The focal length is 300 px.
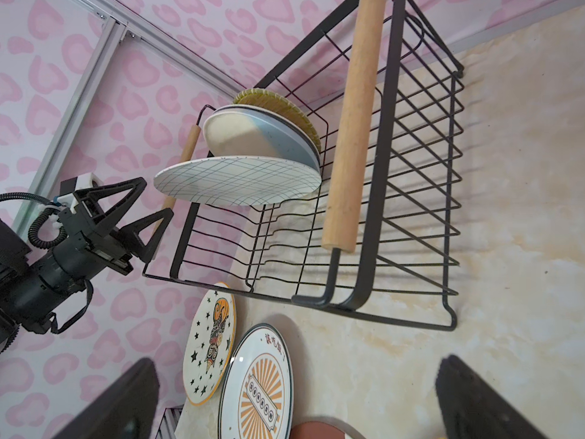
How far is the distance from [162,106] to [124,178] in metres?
0.17

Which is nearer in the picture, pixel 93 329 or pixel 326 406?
pixel 326 406

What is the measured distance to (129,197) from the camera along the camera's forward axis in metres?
0.37

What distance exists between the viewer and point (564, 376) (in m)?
0.21

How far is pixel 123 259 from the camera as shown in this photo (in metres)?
0.41

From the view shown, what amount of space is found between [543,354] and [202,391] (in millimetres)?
550

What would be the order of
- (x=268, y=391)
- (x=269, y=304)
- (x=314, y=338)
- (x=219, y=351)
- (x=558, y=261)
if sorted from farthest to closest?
(x=219, y=351), (x=269, y=304), (x=268, y=391), (x=314, y=338), (x=558, y=261)

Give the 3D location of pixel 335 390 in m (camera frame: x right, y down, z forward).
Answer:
(0.051, 0.189, 0.368)

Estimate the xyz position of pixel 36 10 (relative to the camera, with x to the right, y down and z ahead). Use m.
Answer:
(-0.479, -0.367, 0.551)

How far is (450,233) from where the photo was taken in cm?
30.0

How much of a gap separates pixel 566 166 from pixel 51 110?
784 millimetres

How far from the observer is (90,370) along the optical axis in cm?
65.5

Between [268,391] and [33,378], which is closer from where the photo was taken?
[268,391]

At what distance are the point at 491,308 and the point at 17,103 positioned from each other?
788 millimetres

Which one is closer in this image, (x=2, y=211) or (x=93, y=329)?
(x=2, y=211)

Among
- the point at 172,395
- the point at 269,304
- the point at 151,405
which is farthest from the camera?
the point at 172,395

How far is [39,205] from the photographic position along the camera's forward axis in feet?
1.79

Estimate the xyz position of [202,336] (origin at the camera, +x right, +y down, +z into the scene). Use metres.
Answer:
(-0.198, 0.241, 0.683)

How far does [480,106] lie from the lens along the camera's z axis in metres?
0.33

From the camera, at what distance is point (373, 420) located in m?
0.32

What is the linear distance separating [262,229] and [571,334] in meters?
0.50

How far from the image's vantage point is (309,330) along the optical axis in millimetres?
434

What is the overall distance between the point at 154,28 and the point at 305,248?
54.3cm
